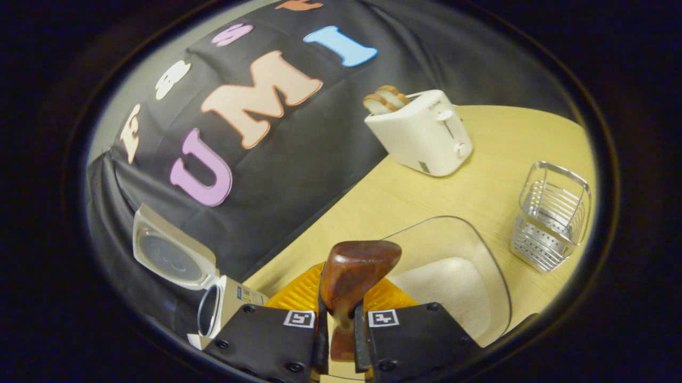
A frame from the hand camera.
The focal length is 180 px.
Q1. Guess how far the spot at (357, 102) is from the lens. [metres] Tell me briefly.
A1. The depth is 0.504 m.

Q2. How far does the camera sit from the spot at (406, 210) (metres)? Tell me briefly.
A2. Estimated at 0.331 m.

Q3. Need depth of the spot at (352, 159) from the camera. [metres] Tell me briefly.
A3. It's about 0.587 m away.

